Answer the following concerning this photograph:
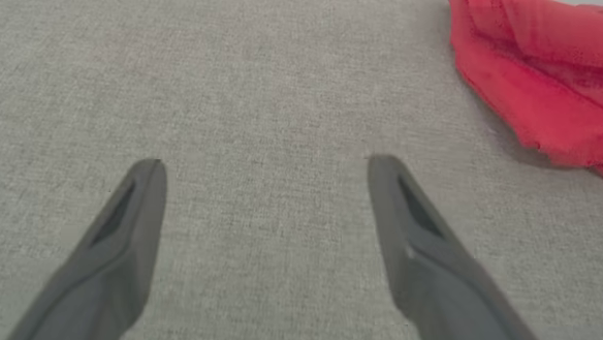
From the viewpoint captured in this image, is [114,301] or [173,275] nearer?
[114,301]

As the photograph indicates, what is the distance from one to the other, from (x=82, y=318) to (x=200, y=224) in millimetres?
142

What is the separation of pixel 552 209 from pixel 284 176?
124 mm

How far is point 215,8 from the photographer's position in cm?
31.4

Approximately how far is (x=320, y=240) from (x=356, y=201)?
0.026 meters

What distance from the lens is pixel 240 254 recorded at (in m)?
0.208

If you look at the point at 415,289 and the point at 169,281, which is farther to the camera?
the point at 169,281

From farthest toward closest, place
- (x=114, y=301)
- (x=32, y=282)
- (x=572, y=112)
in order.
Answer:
(x=572, y=112), (x=32, y=282), (x=114, y=301)

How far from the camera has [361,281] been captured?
208mm

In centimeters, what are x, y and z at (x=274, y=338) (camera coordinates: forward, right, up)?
(19.2, -1.0, -5.9)

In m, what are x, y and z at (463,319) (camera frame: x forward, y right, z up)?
(0.072, 0.021, -0.019)

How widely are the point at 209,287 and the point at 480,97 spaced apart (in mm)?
179

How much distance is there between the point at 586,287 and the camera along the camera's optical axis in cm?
22.1

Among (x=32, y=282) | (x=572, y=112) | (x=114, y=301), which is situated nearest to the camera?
(x=114, y=301)

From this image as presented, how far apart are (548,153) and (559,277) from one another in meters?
0.055

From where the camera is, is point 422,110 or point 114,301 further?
point 422,110

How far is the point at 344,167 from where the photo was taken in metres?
0.240

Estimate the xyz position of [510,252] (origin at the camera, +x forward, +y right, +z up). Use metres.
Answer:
(0.226, 0.088, -0.034)

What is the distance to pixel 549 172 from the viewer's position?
256mm

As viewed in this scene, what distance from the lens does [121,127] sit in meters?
0.238

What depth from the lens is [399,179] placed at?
9.5 centimetres

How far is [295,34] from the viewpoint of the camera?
0.302 metres

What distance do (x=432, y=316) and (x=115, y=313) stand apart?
0.046 meters
